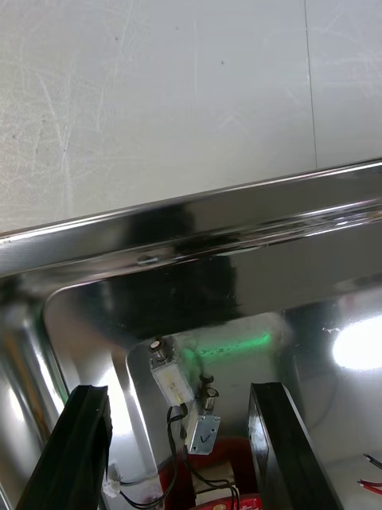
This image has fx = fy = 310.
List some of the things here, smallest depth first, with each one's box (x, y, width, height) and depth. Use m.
shiny metal tray: [0, 160, 382, 349], 0.131 m
red plastic object: [190, 495, 72, 15], 0.139 m
black wire: [182, 445, 58, 65], 0.154 m

